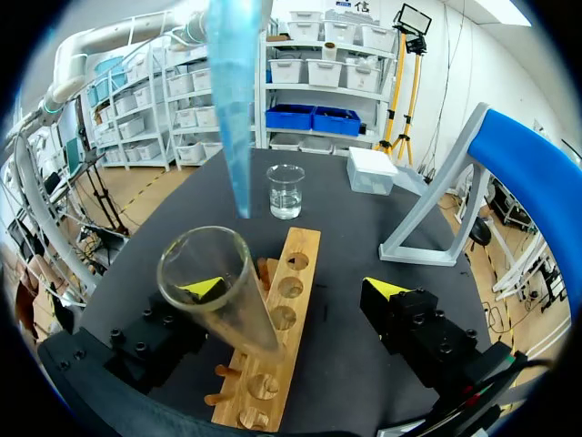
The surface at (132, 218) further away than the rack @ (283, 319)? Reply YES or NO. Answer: YES
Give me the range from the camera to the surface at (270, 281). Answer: 23.3 cm
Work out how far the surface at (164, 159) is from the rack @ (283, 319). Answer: 268.9 cm
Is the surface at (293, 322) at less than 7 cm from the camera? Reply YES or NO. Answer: NO
